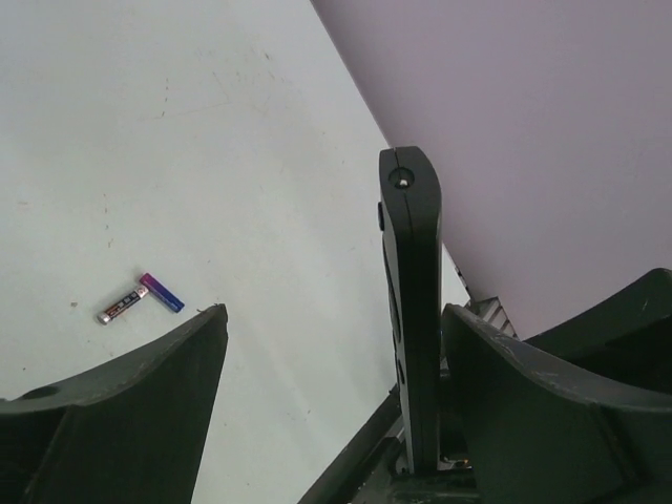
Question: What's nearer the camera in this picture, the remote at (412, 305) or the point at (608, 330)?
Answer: remote at (412, 305)

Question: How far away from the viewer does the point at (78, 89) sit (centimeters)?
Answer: 36.8

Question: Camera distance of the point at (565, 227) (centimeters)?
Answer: 63.6

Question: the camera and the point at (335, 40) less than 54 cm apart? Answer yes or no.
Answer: no

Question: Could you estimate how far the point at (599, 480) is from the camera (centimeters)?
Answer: 6.2

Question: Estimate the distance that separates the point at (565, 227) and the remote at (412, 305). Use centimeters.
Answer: 62.9

